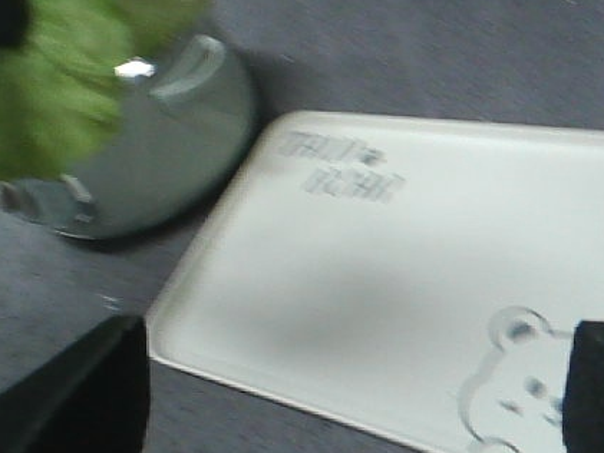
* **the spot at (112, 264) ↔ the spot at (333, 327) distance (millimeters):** 225
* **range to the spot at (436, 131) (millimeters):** 582
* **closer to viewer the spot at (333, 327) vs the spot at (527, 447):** spot at (527, 447)
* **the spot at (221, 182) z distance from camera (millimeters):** 644
